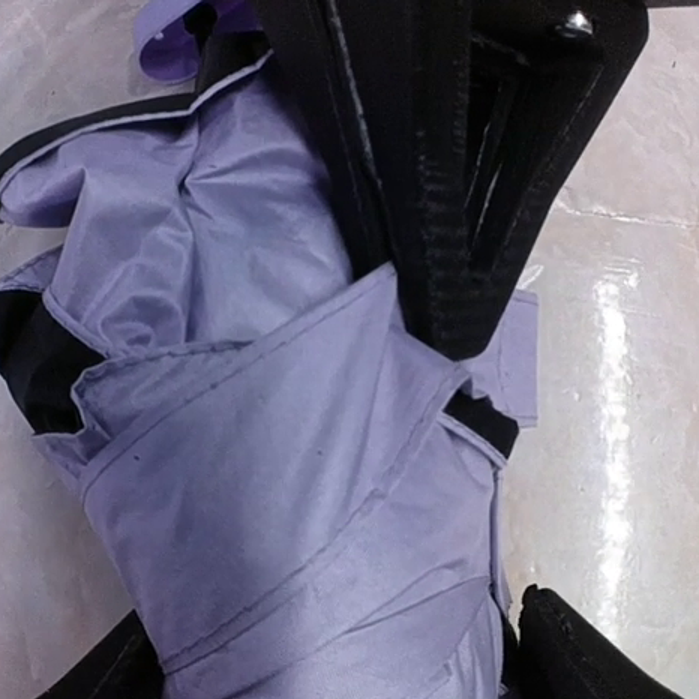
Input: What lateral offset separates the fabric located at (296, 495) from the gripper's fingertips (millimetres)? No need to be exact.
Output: Left 7 millimeters.
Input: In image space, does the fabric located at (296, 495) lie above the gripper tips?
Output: Yes.
